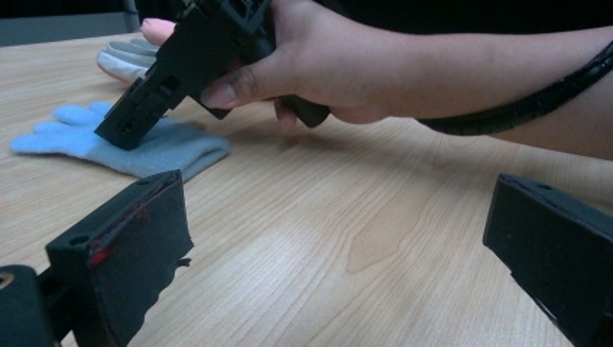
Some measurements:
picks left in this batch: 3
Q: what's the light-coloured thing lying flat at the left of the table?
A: It's a light blue knitted glove.
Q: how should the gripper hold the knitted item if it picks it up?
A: Pinch a fold of the fabric gently.
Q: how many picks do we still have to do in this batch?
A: There are 3 picks left in this batch.
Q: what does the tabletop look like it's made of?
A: It looks like light wood or a wood-grain laminate.
Q: I want to know how far the surface at <162, 133> is from the camera. In cm, please. Number only.
A: 23.1
Q: The glove @ <169, 145>: more than 9 centimetres from the lens or not? Yes or no?
A: yes
